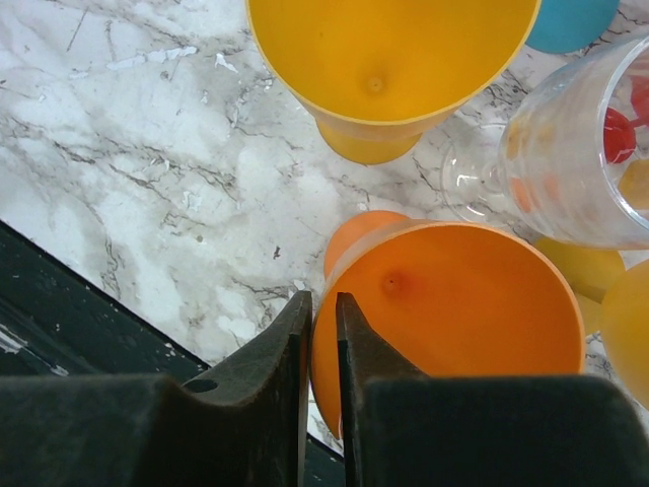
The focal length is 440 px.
i need the depth for pixel x=226, y=232
Tell me briefly. Answer: The camera is separated from pixel x=226, y=232 by 0.301 m.
From the camera's point of view, which is nearer: pixel x=206, y=383 or pixel x=237, y=249? Tell me briefly. Answer: Pixel x=206, y=383 and pixel x=237, y=249 differ in depth, and the closer of them is pixel x=206, y=383.
If I drew a straight line from pixel x=206, y=383 to pixel x=285, y=56, how long would it be? Tell me briefly. Answer: The distance separating pixel x=206, y=383 and pixel x=285, y=56 is roughly 0.115 m.
